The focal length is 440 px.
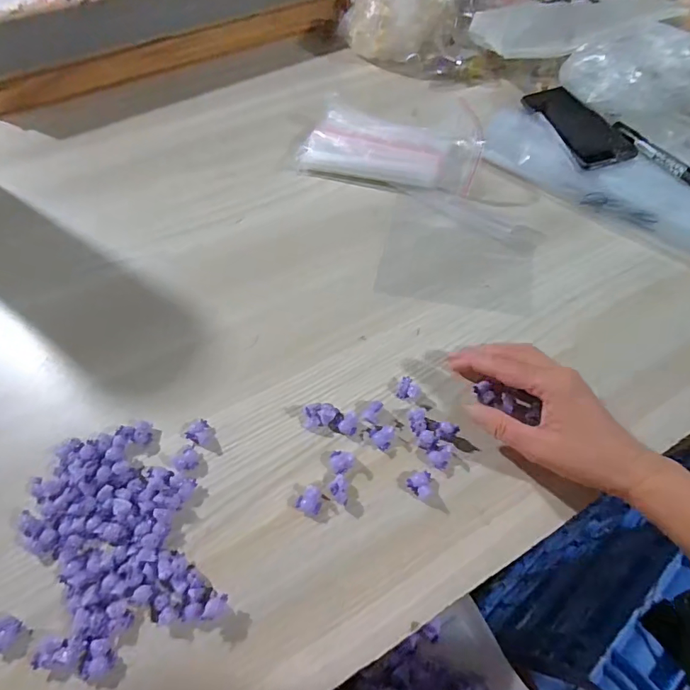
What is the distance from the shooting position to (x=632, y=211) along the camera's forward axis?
1.603 feet

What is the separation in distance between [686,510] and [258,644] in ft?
0.935

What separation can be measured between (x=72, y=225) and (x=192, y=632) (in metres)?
0.429

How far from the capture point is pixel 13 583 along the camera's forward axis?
30.3 cm

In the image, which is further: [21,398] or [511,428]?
[21,398]

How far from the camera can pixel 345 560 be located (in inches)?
12.25

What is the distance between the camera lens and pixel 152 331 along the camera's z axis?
0.422m

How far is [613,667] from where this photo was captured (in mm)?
369

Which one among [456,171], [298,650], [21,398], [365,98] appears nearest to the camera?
[298,650]

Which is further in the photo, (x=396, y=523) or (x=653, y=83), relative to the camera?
(x=653, y=83)

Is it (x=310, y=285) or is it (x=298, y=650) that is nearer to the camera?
(x=298, y=650)

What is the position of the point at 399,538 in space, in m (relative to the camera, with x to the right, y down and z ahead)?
(0.039, 0.141, 0.319)

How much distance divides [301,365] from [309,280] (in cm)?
9.8

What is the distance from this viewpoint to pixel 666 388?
372 millimetres

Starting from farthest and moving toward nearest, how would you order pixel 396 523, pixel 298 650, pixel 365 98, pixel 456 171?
pixel 365 98, pixel 456 171, pixel 396 523, pixel 298 650

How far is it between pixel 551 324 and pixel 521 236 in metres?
0.114

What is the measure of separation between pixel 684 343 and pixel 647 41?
40.4 centimetres

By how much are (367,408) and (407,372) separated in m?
0.052

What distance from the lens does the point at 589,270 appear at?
1.485 ft

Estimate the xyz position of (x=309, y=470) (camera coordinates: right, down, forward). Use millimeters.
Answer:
(-28, 100, 347)

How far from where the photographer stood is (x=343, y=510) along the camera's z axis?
0.330m

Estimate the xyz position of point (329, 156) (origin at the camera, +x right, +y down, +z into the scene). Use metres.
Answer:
(-0.019, -0.225, 0.525)

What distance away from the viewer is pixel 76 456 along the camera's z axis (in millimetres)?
339
